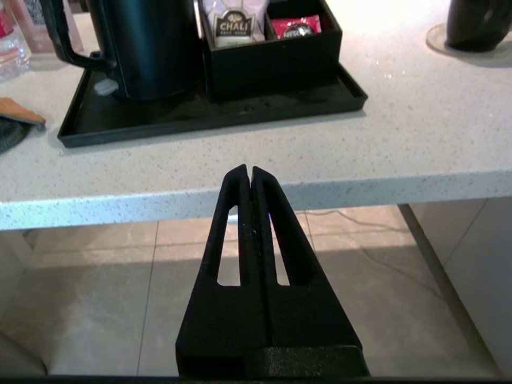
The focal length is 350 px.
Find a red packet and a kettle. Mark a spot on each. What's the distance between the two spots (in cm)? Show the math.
Red packet: pixel (301, 24), depth ≈ 47.4 cm
Kettle: pixel (146, 30), depth ≈ 40.9 cm
Difference in the image plane ≈ 20.0 cm
Depth difference = 47.4 - 40.9 = 6.5 cm
Distance = √(difference in the image plane² + depth difference²) = √(20.0² + 6.5²) = 21.0 cm
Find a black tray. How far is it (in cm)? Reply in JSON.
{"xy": [106, 119], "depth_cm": 44.4}
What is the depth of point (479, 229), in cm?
95.1
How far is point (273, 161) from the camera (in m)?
0.363
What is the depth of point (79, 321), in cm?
123.6
